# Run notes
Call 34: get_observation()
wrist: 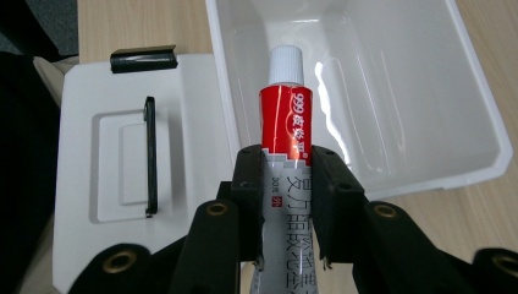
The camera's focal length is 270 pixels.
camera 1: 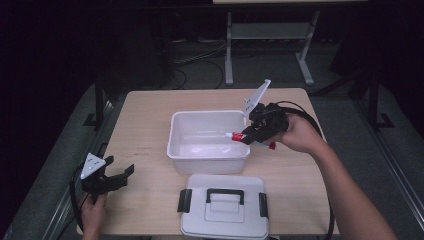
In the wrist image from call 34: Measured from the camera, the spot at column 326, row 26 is 33cm away.
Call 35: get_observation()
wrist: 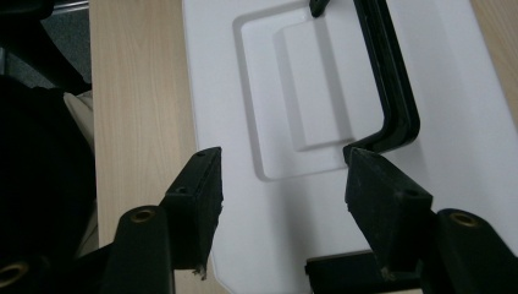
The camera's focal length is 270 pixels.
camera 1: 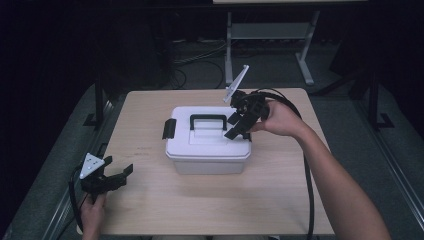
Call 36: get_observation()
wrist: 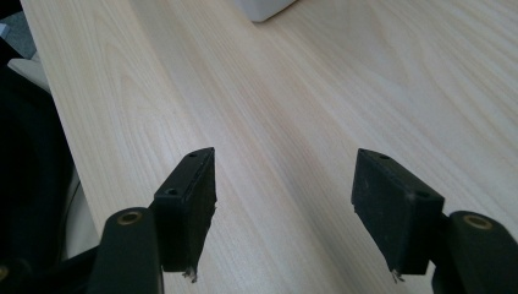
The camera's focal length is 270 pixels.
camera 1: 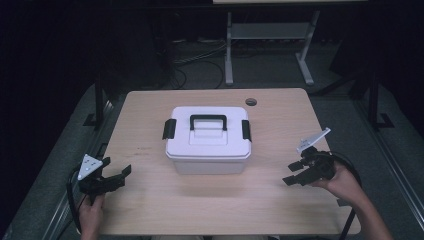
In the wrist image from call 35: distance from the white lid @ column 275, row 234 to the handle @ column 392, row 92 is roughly 9cm
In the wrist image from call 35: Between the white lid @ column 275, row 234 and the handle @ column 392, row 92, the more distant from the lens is the white lid.
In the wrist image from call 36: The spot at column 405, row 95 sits 17cm from the camera.
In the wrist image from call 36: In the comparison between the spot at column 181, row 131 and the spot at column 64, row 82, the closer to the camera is the spot at column 181, row 131.
